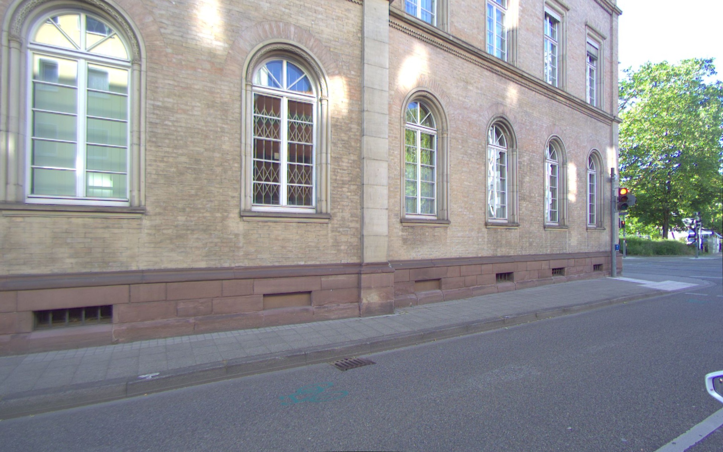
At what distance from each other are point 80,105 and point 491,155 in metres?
9.11

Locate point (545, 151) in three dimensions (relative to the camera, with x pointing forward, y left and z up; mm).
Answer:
(12127, -5910, 2422)

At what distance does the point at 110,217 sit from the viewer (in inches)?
202

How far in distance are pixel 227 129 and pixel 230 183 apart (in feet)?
2.67

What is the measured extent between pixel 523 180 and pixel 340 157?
21.4ft

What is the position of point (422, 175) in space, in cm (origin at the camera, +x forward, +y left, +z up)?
(884, -139, 122)

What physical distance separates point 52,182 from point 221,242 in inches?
97.4

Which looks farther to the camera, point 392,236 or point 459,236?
point 459,236

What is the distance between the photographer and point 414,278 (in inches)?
320

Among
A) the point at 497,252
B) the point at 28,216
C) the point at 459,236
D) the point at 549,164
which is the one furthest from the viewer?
the point at 549,164

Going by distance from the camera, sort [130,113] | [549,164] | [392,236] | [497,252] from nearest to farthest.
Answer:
[130,113], [392,236], [497,252], [549,164]

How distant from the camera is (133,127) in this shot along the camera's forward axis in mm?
5272

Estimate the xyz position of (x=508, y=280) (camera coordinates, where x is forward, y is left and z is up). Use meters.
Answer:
(10.15, -3.95, -1.37)

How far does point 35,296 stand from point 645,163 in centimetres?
3920

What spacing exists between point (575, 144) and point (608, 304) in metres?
6.36

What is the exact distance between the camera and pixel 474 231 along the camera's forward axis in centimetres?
943

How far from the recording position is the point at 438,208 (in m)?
8.77

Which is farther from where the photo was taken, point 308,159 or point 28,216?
point 308,159

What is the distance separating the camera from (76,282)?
486 cm

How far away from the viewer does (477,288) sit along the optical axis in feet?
30.6

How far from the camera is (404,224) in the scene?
7.98 metres

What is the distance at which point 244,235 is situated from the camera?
5958mm

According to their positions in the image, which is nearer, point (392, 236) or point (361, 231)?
point (361, 231)
